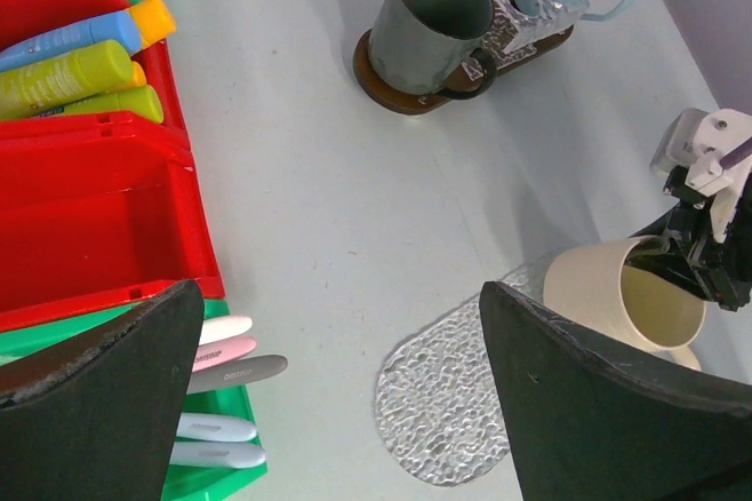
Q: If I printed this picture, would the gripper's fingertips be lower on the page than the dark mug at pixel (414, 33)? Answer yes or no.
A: Yes.
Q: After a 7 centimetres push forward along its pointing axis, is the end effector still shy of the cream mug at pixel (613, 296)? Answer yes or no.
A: Yes.
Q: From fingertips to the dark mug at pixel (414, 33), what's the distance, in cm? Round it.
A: 31 centimetres.
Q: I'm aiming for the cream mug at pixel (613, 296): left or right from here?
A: Right.
